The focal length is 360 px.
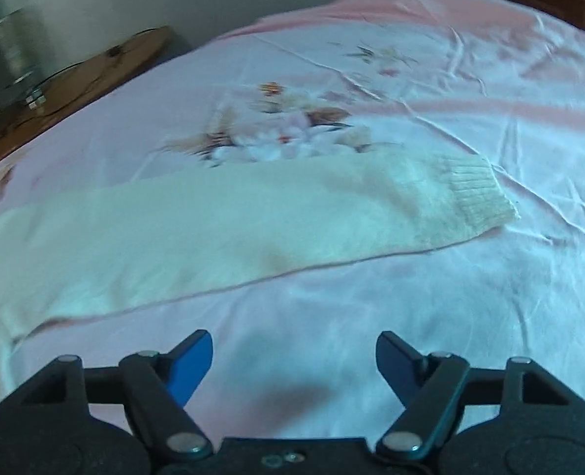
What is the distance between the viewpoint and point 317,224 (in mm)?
233

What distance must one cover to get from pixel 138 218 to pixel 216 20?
1.06 m

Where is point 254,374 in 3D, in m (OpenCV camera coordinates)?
(-0.019, 0.069, 0.175)

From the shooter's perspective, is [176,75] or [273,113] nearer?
[273,113]

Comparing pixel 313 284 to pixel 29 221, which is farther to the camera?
pixel 29 221

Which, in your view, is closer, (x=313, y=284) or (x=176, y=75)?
(x=313, y=284)

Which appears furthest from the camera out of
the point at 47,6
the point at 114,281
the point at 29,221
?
the point at 47,6

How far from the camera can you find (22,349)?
0.20 metres

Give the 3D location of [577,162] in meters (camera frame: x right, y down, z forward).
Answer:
(0.240, -0.066, 0.235)

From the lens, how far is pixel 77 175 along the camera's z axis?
1.066 feet

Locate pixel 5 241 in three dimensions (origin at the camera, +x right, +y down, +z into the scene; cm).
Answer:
(-27.3, 0.0, 27.0)

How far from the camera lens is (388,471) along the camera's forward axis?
48 millimetres

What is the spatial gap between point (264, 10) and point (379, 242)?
3.902ft

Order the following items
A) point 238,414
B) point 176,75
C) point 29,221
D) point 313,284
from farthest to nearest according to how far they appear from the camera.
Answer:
point 176,75
point 29,221
point 313,284
point 238,414

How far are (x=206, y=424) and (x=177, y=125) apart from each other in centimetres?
28.8

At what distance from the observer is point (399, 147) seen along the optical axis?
27.2 centimetres

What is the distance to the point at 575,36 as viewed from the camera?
34.1 cm

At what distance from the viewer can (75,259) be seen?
0.817ft

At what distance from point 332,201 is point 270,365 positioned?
0.12 metres

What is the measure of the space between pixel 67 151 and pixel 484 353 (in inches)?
17.52

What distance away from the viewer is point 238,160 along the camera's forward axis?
0.956 feet

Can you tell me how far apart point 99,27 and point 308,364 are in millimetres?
1158

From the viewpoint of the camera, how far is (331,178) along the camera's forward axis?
0.26 metres
